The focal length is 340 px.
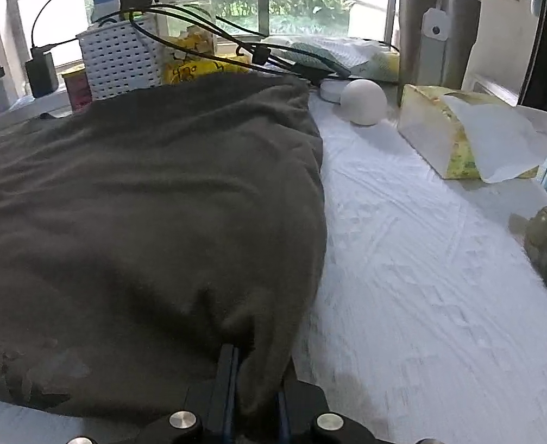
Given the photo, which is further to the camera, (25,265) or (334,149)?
(334,149)

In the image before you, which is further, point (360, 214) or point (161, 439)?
point (360, 214)

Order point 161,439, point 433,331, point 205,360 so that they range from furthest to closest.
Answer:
point 433,331
point 205,360
point 161,439

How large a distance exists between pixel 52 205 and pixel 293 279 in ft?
0.614

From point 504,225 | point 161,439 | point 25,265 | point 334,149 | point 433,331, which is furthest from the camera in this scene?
point 334,149

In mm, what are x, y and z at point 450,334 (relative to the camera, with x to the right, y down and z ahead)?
(88, 52, 142)

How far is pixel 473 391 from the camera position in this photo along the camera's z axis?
0.388ft

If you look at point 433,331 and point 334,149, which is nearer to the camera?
point 433,331

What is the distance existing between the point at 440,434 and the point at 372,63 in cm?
36.2

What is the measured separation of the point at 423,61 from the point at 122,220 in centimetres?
29.4

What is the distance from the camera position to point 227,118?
27.7 cm

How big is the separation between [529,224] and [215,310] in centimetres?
21.5

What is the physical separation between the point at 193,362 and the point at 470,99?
11.76 inches

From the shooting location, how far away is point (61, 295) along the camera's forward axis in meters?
0.148

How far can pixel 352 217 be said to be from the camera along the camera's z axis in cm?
20.5

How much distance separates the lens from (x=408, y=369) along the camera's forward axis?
0.425ft

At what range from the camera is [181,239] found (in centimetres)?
16.9

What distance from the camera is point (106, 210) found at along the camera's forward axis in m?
0.195

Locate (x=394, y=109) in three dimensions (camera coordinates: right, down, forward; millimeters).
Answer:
(135, -129, 343)

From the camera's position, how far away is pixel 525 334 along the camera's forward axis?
0.137 m

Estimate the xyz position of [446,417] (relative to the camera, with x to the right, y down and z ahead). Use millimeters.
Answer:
(76, 80, 111)

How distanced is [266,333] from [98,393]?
2.94 inches

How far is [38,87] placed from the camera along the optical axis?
39.7cm
